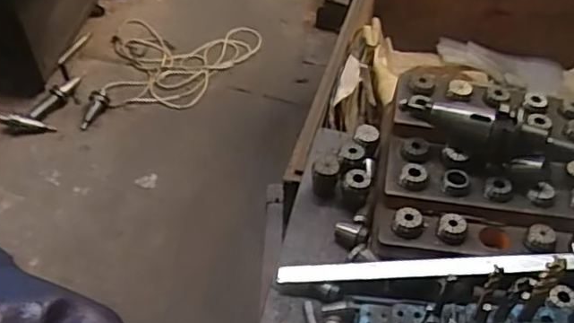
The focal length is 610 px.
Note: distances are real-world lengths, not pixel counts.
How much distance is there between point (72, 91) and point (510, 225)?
5.278 ft

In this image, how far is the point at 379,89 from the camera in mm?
1191

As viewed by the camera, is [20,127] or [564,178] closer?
[564,178]

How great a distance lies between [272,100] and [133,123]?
43.2 cm

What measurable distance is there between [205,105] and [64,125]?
41.6cm

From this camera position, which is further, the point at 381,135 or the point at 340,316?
the point at 381,135

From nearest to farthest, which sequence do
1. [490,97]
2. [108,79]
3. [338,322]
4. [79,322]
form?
[79,322] < [338,322] < [490,97] < [108,79]

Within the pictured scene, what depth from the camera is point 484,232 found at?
0.616 meters

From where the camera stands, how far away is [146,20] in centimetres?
233.5

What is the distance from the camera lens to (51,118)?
1.894 m

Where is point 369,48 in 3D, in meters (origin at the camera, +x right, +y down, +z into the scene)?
(0.155, -0.208, 1.154)

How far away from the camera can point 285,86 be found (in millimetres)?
2023

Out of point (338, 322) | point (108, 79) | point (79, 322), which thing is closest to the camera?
point (79, 322)

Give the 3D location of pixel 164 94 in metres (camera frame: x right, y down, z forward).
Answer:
(-0.380, -0.205, 1.986)

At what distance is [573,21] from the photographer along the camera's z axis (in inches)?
55.66

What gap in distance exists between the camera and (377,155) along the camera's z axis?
71.0 centimetres

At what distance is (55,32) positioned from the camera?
7.054 feet

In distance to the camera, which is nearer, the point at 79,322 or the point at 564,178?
the point at 79,322

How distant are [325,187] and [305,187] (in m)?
0.023

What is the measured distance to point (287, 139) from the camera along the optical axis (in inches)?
72.12

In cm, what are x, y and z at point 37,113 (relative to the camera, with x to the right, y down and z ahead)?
(-73.1, -13.6, 189.3)

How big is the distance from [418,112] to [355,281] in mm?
201

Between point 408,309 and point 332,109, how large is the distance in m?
0.516
